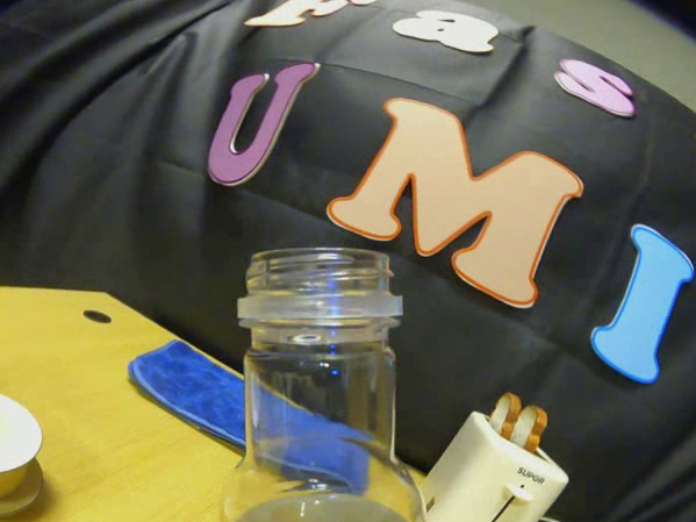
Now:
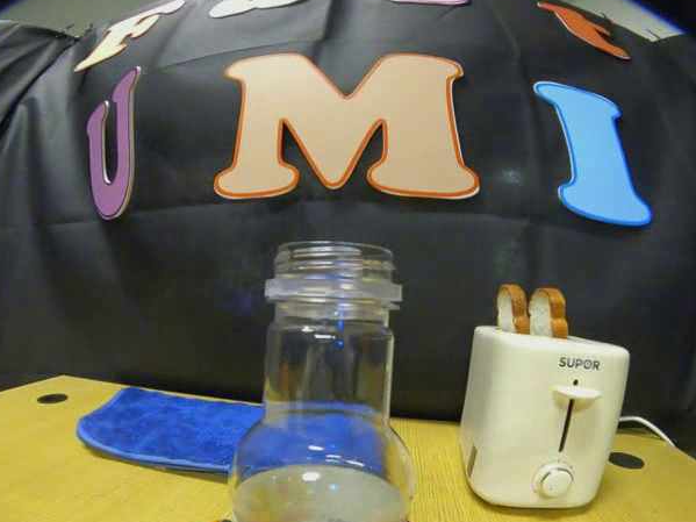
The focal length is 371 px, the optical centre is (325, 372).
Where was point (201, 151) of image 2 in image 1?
[327, 165]
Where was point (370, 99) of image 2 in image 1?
[491, 188]
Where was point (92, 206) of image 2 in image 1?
[204, 160]
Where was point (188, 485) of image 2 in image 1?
[216, 449]
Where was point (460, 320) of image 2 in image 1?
[463, 397]
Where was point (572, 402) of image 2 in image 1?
[513, 498]
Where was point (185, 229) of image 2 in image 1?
[282, 226]
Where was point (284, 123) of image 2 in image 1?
[410, 178]
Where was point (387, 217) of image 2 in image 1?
[451, 297]
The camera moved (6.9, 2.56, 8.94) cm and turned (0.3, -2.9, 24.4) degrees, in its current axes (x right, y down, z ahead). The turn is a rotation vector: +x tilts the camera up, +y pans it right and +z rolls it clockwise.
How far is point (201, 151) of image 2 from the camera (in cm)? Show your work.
Match in image 1: (327, 165)
Lens distortion: too large to triangulate
Estimated depth ≈ 47.2 cm
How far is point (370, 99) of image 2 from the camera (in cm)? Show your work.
Match in image 1: (491, 188)
Lens distortion: too large to triangulate
Estimated depth ≈ 40.0 cm
